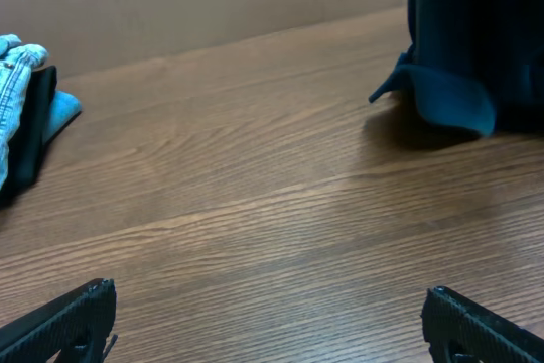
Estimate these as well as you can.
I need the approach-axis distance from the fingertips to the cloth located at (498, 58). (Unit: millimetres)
245
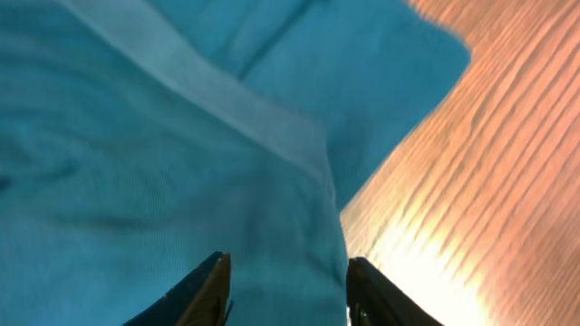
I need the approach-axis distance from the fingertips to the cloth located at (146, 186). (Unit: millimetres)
74
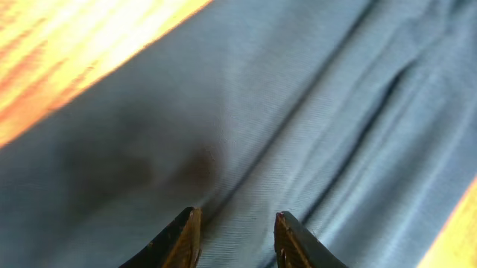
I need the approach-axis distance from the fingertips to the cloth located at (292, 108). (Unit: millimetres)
59
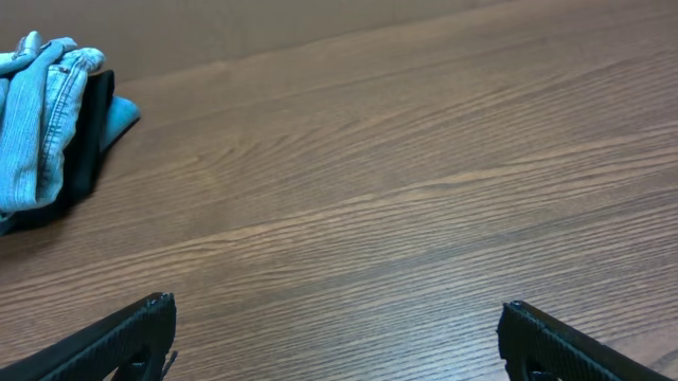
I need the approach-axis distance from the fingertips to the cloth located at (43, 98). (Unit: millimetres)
255
